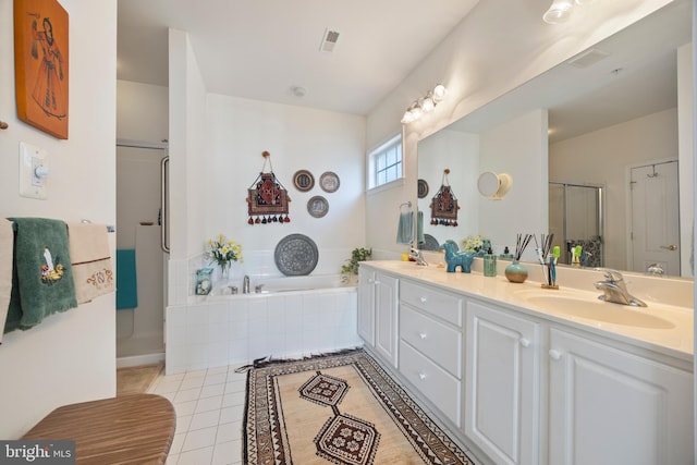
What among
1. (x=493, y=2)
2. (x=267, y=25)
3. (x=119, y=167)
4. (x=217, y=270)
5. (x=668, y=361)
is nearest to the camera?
(x=668, y=361)

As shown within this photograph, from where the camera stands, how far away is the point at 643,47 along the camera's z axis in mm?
1108

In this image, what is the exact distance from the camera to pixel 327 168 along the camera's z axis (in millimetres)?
3635

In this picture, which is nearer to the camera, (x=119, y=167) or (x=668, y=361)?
(x=668, y=361)

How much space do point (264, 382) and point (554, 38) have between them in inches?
112

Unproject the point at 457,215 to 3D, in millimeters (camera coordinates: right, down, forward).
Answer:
(881, -140, 2133)

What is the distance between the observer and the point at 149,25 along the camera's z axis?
209cm

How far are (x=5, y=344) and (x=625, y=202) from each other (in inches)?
86.7

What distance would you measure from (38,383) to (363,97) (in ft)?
11.1

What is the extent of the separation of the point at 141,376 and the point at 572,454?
2.78 metres

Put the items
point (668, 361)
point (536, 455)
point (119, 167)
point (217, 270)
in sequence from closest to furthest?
point (668, 361)
point (536, 455)
point (119, 167)
point (217, 270)

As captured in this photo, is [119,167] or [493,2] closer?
[493,2]

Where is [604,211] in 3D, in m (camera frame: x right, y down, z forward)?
(1.23, -0.10, 1.28)

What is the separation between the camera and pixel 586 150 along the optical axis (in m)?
1.36

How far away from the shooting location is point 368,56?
244cm

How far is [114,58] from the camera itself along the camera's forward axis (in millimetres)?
1114

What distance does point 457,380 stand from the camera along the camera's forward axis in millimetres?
1332

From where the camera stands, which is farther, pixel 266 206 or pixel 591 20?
pixel 266 206

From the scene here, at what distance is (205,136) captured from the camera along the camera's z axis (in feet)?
9.64

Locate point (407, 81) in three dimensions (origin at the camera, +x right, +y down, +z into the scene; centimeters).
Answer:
(61, -157, 274)

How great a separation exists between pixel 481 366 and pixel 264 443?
122cm

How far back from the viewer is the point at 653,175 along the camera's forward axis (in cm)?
112

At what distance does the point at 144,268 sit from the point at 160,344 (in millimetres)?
728
